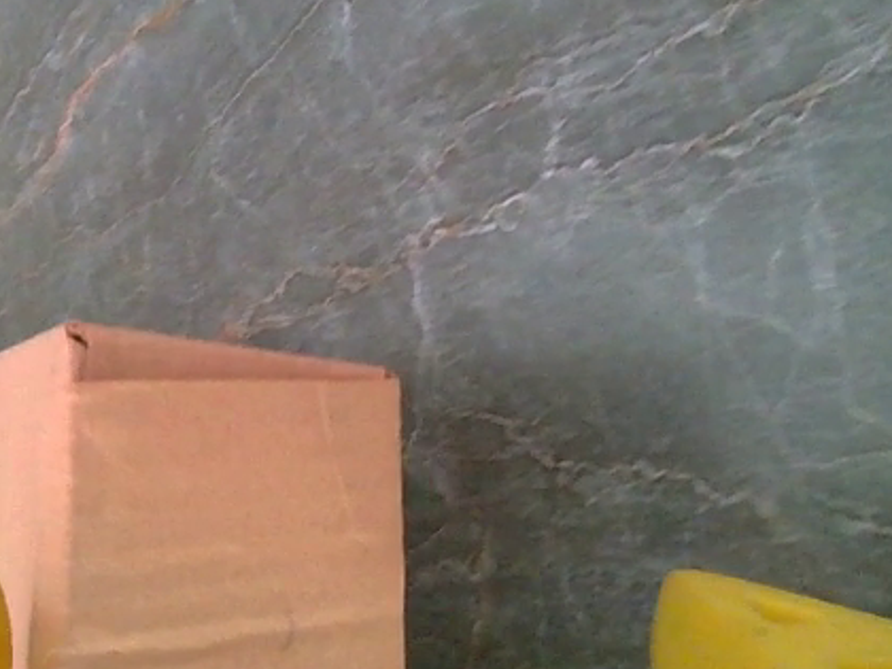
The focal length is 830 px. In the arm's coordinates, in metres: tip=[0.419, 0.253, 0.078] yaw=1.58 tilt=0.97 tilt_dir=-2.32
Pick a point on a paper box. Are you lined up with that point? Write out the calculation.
Paper box: pixel (183, 508)
Spot straight below the gripper: (405, 595)
Gap right in the picture ≈ -0.012 m
Gap up in the picture ≈ 0.011 m
Picture right, in the arm's axes = (cos(yaw), sin(yaw)) = (cos(1.58), sin(1.58)) = (-0.009, 1.000)
Picture up, in the arm's axes = (-sin(yaw), cos(yaw)) = (-1.000, -0.009)
Move = gap right × picture right + gap up × picture up = -0.012 × (-0.009, 1.000) + 0.011 × (-1.000, -0.009) = (-0.011, -0.012) m
New position = tip + move = (0.419, 0.253) + (-0.011, -0.012) = (0.408, 0.241) m
Length of the move = √((-0.011)² + (-0.012)²) = 0.016 m
Lined up (within 0.02 m)? 0.016 < 0.02, so yes
